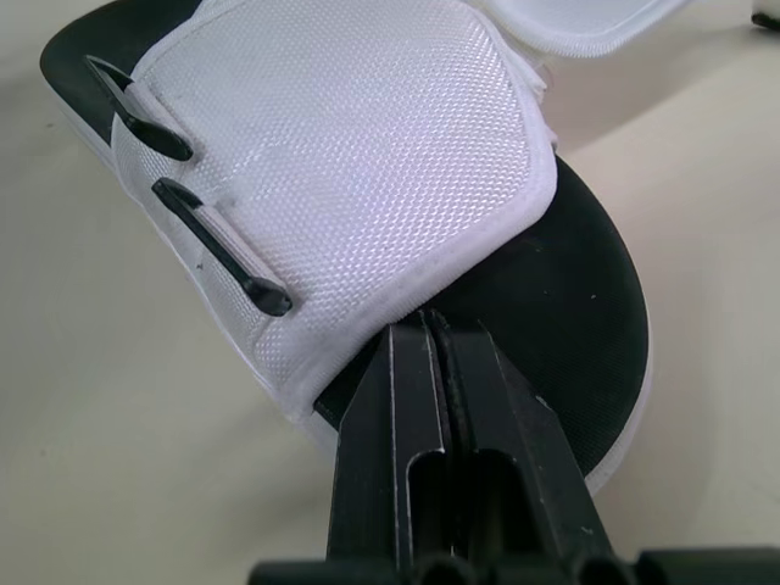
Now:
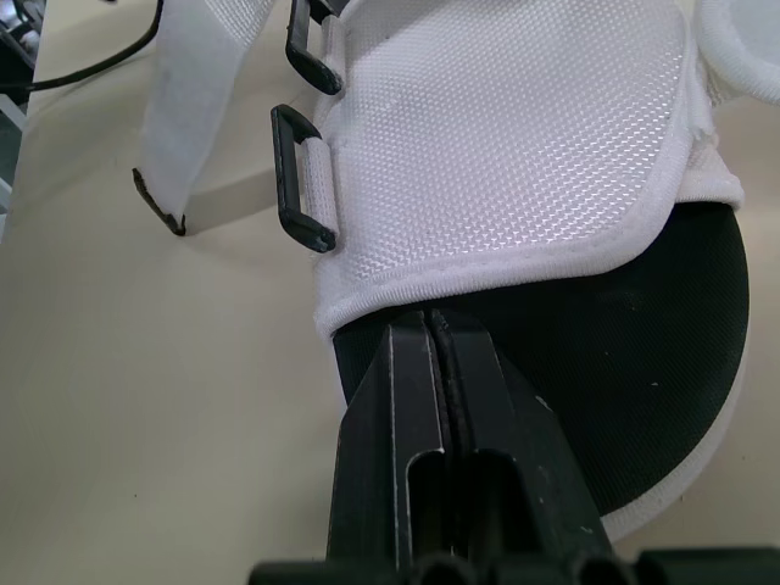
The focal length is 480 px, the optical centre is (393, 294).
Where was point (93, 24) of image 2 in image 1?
out of view
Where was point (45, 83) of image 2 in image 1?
out of view
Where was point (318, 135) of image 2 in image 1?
moved
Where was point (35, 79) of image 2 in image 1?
out of view
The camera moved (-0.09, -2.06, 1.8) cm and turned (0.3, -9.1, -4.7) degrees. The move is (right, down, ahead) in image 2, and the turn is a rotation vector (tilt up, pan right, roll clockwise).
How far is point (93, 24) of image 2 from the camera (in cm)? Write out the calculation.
Same point in image 1: out of view, so can't triangulate
Estimated depth: about 31.0 cm
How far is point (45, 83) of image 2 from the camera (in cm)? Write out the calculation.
Same point in image 1: out of view, so can't triangulate
Estimated depth: about 26.5 cm
